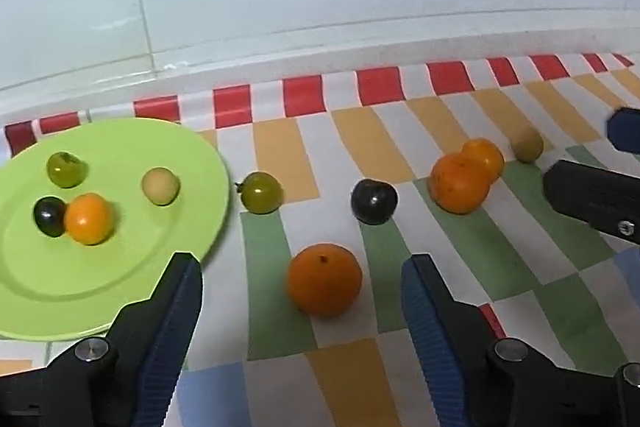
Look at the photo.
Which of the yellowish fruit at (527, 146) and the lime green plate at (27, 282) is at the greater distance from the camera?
The yellowish fruit is more distant.
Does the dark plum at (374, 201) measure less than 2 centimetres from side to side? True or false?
false
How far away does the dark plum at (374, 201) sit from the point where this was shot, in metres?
The camera is 0.283 metres from the dark plum at (374, 201).
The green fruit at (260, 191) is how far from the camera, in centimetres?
I'd say 29.7 centimetres.
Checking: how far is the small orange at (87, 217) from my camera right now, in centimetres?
27.0 centimetres.
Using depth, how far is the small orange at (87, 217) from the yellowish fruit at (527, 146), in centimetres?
approx 32.5 centimetres
